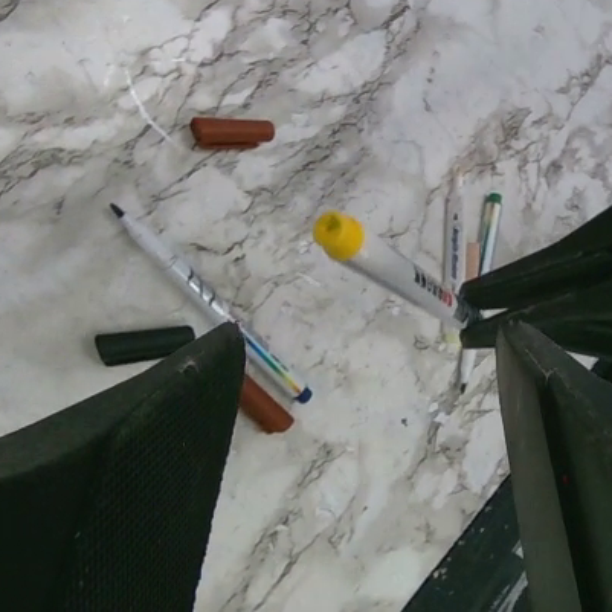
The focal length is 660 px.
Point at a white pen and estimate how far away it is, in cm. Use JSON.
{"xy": [173, 261], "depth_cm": 29.3}
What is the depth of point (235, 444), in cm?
31.8
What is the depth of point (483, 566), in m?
0.426
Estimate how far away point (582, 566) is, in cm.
8.3
